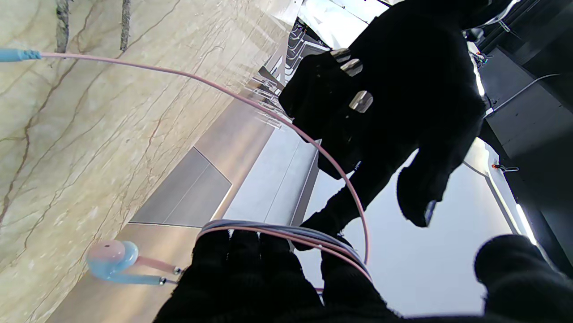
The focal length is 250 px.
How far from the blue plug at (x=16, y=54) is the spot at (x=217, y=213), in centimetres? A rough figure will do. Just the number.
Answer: 42
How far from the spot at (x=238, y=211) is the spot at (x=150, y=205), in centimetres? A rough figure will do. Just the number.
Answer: 18
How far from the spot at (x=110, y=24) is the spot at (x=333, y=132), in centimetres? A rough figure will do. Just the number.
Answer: 19
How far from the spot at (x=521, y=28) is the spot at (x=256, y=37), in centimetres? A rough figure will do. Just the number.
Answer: 449
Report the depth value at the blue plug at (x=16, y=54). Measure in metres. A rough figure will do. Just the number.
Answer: 0.14
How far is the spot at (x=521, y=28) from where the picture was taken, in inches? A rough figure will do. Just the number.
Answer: 128
